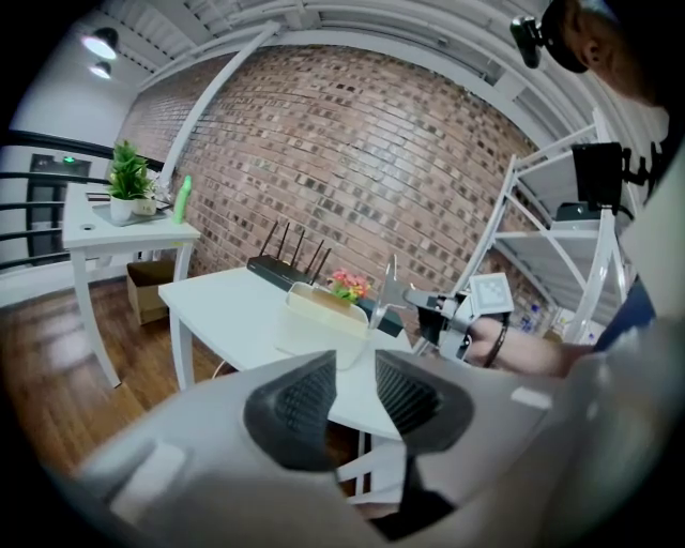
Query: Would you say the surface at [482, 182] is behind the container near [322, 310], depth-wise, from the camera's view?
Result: yes
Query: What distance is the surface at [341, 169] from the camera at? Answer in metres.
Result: 0.729 metres
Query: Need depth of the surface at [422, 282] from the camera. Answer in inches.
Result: 30.6 inches
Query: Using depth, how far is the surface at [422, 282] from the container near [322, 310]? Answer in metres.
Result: 0.606 metres
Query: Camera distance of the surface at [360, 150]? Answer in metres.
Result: 0.702 metres
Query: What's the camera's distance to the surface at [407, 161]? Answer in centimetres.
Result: 68.7 centimetres
